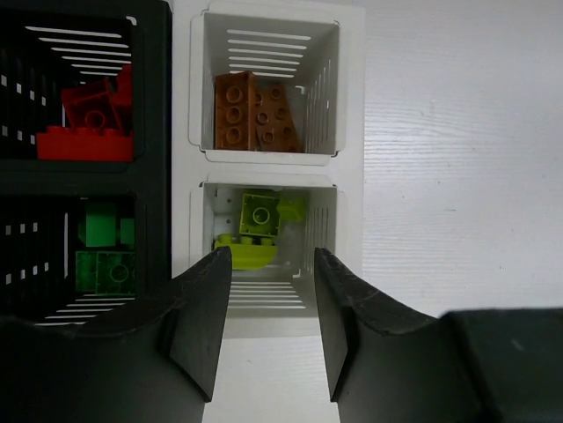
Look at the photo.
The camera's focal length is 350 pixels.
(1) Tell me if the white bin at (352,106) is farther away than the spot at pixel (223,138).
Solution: no
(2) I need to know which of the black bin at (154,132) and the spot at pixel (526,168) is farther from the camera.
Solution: spot at pixel (526,168)
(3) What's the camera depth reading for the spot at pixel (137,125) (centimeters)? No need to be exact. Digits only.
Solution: 18
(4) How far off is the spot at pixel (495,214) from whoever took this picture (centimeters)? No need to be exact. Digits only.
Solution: 35
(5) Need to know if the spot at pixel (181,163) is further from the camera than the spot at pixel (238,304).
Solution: no
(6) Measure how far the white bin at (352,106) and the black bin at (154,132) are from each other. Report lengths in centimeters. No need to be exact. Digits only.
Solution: 11
